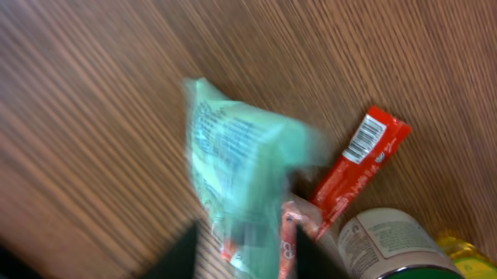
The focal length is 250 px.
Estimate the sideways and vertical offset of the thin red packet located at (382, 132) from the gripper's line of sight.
Needs 9.2 centimeters to the right and 0.5 centimeters up to point at the thin red packet.
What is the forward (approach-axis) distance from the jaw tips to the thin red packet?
Roughly 8.6 centimeters.
